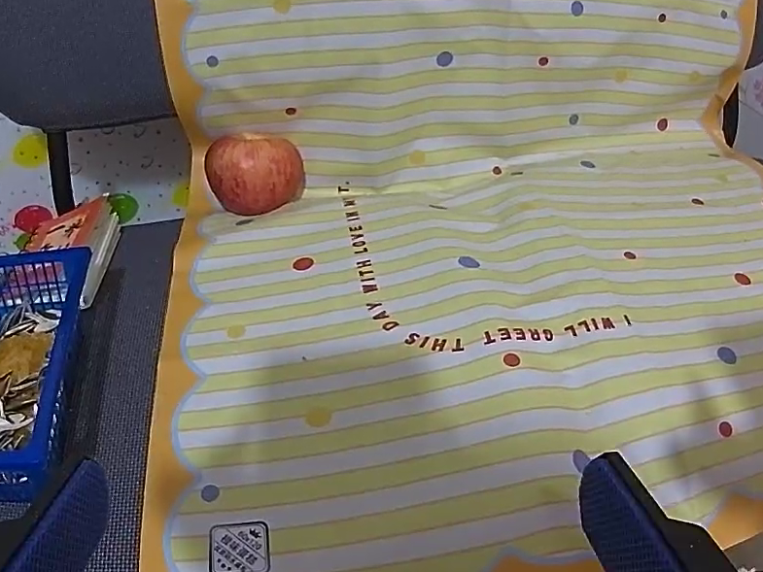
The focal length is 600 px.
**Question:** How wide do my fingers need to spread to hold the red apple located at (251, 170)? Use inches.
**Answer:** Somewhere near 3.2 inches.

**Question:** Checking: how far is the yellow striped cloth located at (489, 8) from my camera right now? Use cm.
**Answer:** Roughly 45.2 centimeters from the viewpoint.

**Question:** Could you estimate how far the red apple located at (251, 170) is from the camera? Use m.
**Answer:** Roughly 0.467 meters.

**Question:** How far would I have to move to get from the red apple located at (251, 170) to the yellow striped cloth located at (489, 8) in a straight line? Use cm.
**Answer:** ~24.2 centimeters

